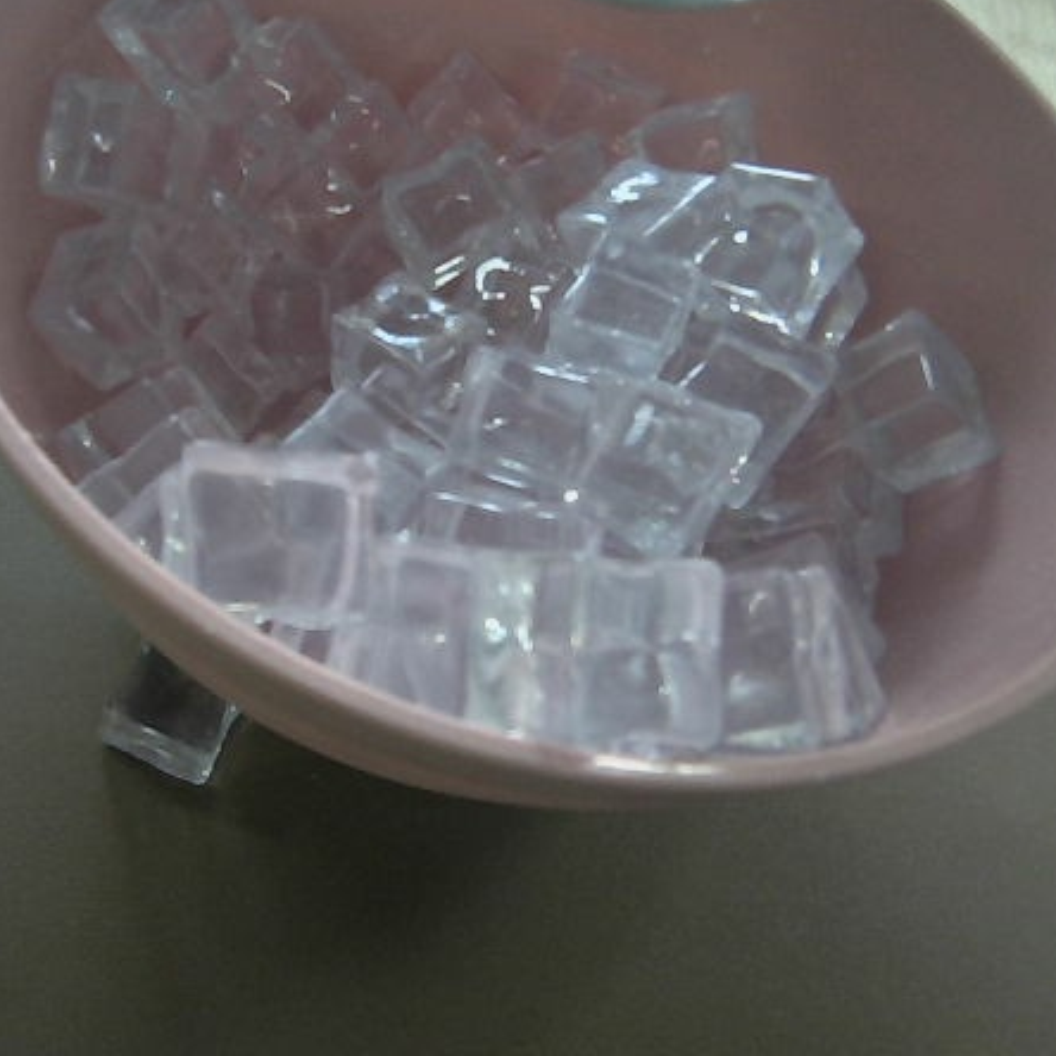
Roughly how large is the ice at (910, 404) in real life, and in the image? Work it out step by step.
Physical size ~ 2.9 cm
Endpoints: (882, 325), (938, 480)
Apparent size = sqrt((938 - 882)**2 + (480 - 325)**2) = 165 px
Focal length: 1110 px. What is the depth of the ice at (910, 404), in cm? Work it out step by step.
Distance from the camera = focal length * physical size / apparent size = 1110 * 2.9 / 165 = 19.5 cm
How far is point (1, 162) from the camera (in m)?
0.166
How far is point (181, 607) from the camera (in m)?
0.111
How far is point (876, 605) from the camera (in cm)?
18.6
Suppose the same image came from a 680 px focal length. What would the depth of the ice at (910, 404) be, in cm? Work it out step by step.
Distance from the camera = focal length * physical size / apparent size = 680 * 2.9 / 165 = 12.0 cm
